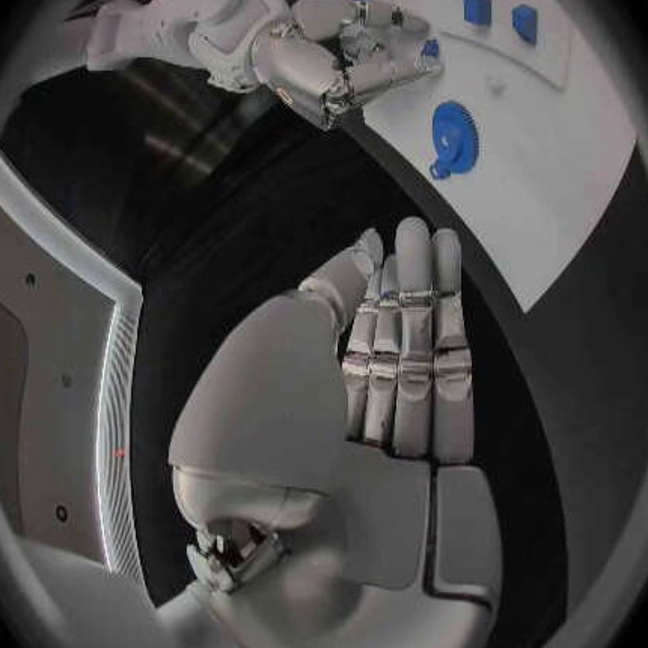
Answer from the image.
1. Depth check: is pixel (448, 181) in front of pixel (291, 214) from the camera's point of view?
yes
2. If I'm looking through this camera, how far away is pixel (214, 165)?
approximately 97.9 cm
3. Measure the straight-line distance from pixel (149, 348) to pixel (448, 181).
approximately 157.7 cm
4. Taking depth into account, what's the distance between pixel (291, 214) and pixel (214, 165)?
approximately 64.9 cm
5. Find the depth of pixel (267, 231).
approximately 89.1 cm
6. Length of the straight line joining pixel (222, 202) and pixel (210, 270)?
approximately 45.1 cm
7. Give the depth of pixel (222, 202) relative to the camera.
approximately 115.0 cm
